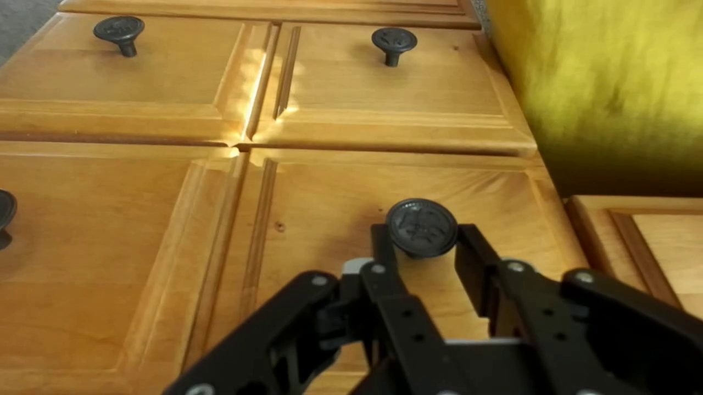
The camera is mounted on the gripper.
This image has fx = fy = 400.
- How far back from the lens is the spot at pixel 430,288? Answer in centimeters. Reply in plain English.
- Looks like 17.3 cm.
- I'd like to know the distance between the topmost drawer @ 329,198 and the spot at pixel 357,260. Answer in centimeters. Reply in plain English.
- My estimate is 6.2 cm.
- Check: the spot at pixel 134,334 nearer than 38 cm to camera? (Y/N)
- Y
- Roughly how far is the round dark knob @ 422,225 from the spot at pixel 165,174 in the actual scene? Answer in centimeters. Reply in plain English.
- Roughly 13.5 cm in a straight line.
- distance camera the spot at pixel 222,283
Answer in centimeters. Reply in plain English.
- Around 17.6 cm.
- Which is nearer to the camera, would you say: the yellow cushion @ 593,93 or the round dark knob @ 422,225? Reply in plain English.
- Should be the round dark knob.
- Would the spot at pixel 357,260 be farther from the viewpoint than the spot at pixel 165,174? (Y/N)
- N
